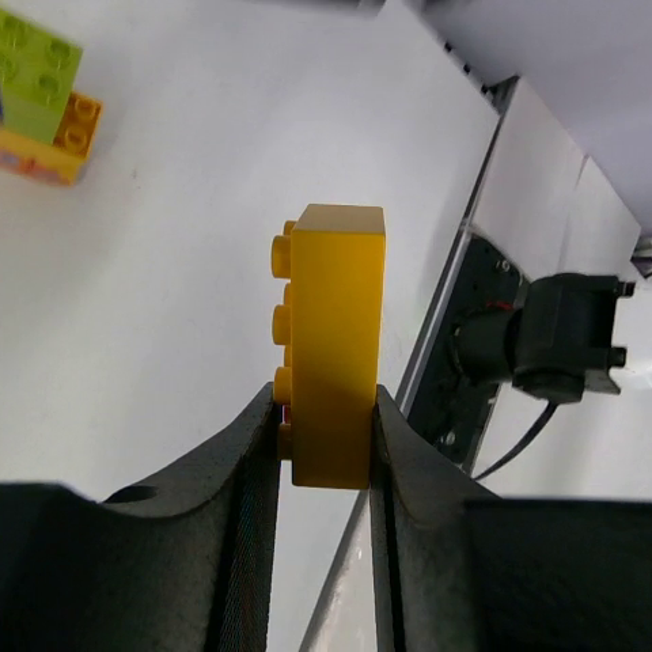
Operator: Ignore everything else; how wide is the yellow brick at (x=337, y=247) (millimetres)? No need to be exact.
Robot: 19 millimetres.
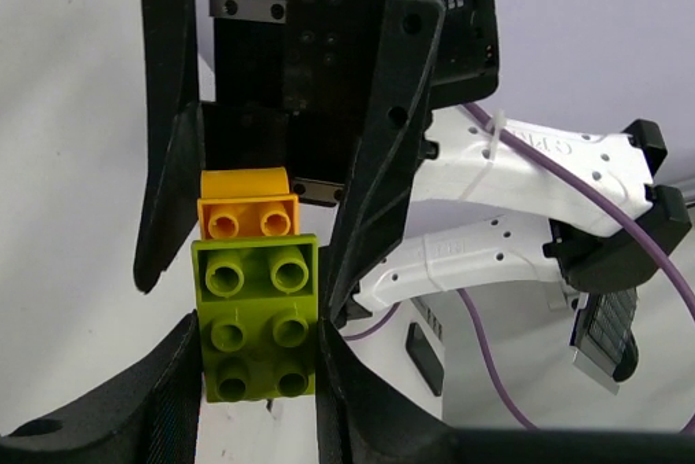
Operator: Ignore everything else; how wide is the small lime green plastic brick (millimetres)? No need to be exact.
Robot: 30 millimetres.
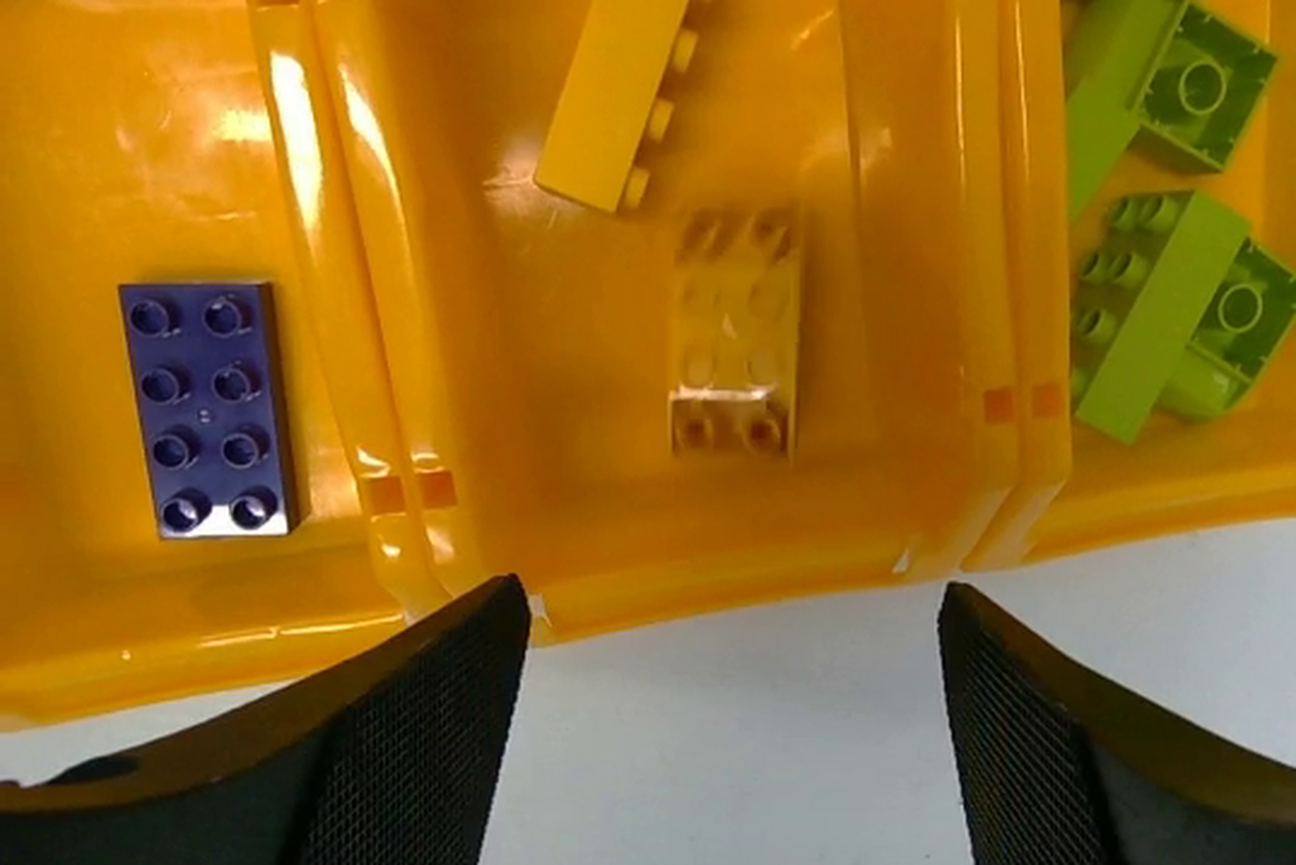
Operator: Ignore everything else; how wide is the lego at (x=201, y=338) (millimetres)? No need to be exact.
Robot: 33 millimetres.
